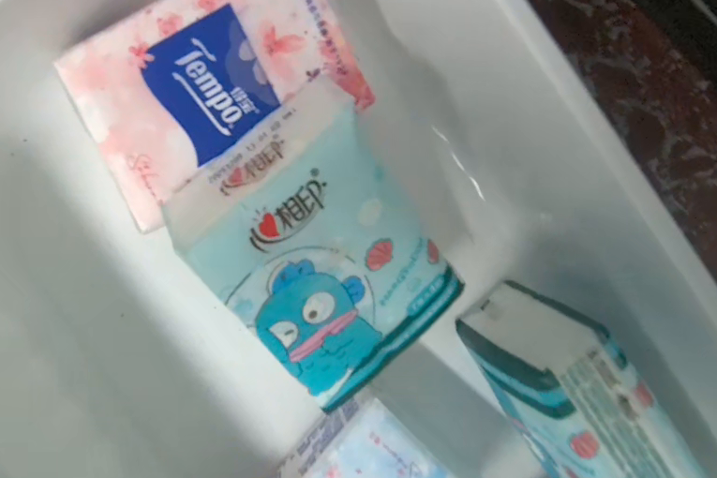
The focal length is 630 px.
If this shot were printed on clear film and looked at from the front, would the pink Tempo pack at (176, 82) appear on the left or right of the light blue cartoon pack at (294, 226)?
Left.

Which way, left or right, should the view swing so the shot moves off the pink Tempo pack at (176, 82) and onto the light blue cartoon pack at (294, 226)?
Right.

